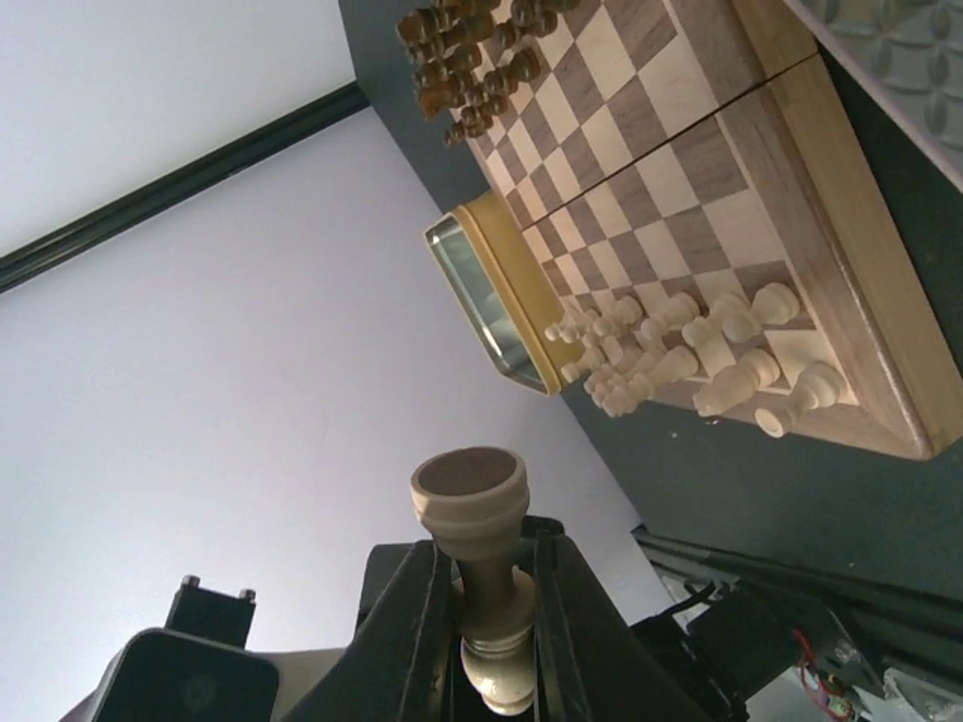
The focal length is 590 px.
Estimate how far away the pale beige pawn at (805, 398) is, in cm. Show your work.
Real span: about 3.5 cm
Edges: (766, 432), (837, 372)
Apparent span = sqrt((837 - 766)^2 + (432 - 372)^2) = 93 px
Depth = focal length * real span / apparent span = 590 * 3.5 / 93 = 22.2 cm
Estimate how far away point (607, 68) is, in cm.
24.5
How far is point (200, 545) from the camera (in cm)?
74.5
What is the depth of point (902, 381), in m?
0.20
